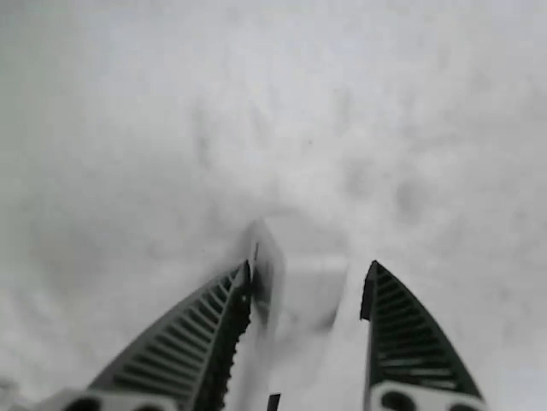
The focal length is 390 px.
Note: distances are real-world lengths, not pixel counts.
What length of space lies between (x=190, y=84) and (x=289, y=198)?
0.042m

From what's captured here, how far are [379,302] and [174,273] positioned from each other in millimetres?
64

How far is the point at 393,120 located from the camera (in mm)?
104

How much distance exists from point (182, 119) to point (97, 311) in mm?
74

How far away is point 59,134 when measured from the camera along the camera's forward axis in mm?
111

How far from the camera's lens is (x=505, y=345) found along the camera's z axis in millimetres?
136

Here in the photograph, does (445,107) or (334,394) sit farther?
(334,394)

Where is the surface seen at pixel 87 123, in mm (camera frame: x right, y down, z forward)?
(-50, -22, 109)

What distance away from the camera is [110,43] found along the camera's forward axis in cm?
10.0

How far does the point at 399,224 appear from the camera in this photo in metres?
0.117

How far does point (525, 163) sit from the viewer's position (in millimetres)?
109

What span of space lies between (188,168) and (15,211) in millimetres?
56

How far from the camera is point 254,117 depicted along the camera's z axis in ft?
0.349

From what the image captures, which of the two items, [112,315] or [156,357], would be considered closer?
[156,357]

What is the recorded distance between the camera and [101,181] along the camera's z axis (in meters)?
0.116

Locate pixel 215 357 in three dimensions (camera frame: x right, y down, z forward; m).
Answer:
(-0.012, 0.037, 0.091)

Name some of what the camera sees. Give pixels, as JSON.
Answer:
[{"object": "white outlet socket", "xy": [299, 248]}]
